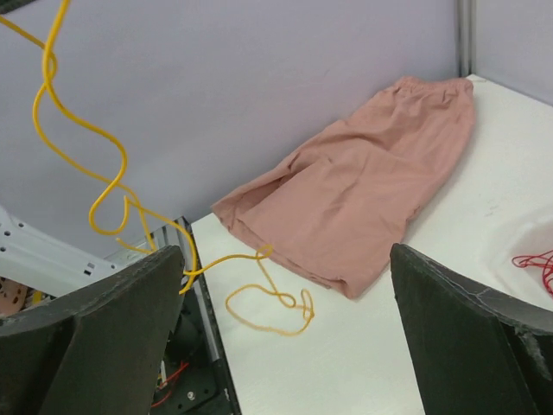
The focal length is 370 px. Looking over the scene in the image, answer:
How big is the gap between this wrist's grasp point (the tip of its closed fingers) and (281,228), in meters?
0.520

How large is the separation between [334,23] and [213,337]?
595 mm

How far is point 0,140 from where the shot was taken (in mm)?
628

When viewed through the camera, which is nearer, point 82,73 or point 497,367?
point 497,367

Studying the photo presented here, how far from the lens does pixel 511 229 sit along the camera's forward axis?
0.522 meters

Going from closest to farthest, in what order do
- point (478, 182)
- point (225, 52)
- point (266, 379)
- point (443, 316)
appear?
point (443, 316), point (266, 379), point (478, 182), point (225, 52)

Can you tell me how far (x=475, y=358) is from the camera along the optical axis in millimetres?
80

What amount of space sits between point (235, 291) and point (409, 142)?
0.426 m

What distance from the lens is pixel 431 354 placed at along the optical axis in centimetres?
10.5

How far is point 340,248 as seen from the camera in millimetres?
595

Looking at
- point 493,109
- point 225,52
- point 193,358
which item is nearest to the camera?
point 193,358

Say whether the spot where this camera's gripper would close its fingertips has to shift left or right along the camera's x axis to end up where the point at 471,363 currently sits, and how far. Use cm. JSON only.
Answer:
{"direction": "right", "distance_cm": 4.1}

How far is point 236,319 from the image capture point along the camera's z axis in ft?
1.920

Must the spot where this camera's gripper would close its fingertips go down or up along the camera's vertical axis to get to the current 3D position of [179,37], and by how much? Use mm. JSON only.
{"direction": "up", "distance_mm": 301}

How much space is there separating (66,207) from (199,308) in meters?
0.345

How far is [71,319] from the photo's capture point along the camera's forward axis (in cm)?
7.8

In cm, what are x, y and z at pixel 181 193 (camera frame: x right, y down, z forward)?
(-19.9, -3.0, 79.6)

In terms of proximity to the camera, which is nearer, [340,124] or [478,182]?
[478,182]

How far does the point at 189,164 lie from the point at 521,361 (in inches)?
29.24

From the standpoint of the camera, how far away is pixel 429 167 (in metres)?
0.639

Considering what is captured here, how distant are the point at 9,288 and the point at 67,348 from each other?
859 mm

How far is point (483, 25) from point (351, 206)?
0.480 m

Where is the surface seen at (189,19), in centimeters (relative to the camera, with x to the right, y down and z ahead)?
(-14.3, -31.0, 61.9)

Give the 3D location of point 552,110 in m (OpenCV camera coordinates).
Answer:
(0.498, -0.175, 0.652)

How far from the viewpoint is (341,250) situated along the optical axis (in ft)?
1.944

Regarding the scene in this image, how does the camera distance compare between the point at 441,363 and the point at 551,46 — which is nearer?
the point at 441,363

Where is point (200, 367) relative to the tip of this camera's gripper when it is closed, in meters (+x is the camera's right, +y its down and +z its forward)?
(-0.111, 0.211, 0.386)
